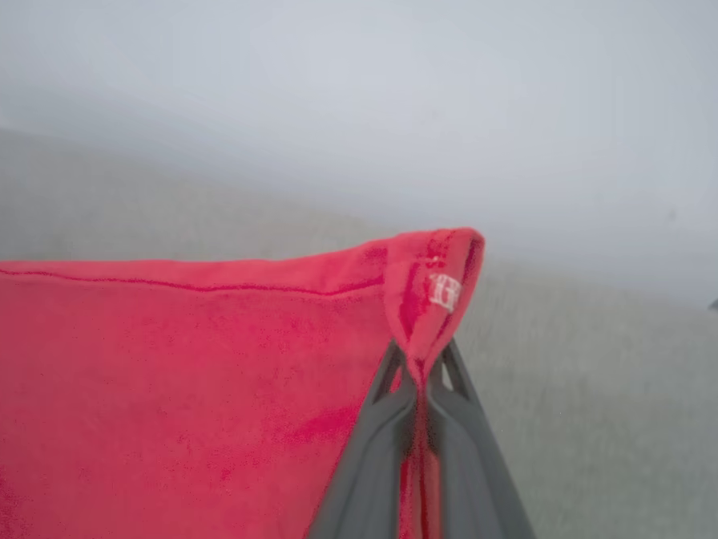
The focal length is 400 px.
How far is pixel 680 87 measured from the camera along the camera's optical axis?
232 mm

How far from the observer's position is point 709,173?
0.882 feet

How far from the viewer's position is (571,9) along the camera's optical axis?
0.224m

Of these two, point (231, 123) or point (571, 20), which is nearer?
point (571, 20)

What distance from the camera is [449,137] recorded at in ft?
1.092

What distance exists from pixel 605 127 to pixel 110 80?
1.541 ft

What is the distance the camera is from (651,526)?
0.185 meters

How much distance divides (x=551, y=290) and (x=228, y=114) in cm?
34.4

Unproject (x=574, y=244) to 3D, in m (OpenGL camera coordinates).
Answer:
(0.217, 0.025, -0.376)

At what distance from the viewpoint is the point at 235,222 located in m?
0.319

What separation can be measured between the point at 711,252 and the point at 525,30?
0.273 m

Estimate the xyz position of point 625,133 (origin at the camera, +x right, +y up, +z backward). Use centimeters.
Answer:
(19.8, 10.2, -27.1)

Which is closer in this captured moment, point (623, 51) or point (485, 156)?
point (623, 51)

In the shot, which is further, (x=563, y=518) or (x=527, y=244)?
(x=527, y=244)

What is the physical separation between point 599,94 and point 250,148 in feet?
1.103

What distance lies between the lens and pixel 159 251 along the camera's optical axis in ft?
1.014

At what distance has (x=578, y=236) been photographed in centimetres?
36.8

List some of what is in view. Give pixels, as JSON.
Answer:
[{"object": "small white label", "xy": [445, 291]}]
